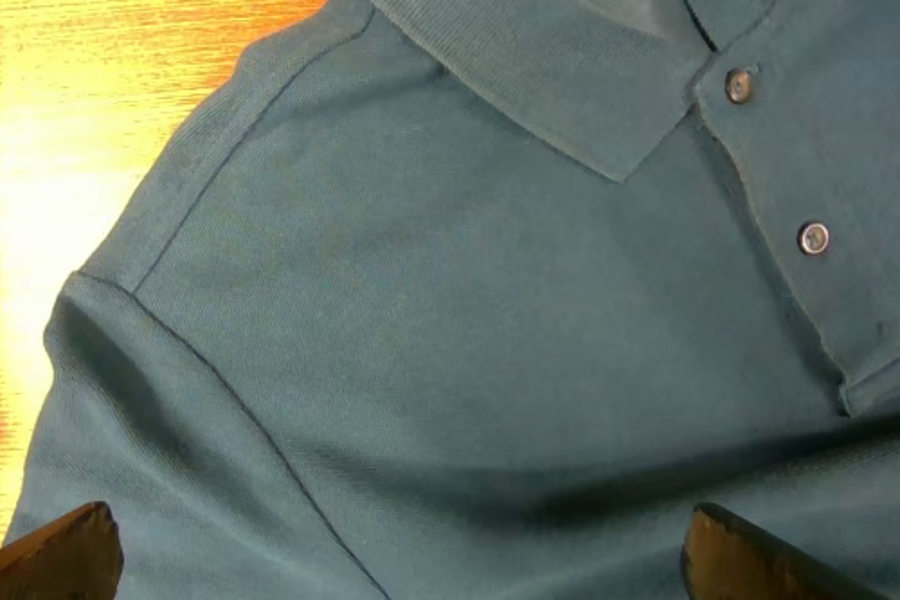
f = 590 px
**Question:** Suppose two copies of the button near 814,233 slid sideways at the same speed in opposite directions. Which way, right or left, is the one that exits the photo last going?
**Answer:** Left.

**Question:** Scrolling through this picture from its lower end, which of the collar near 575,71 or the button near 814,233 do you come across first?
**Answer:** The button.

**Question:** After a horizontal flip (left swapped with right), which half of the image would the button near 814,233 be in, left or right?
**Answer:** Left.

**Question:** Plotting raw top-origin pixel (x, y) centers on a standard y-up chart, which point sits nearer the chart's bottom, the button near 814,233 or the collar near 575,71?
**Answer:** The collar.

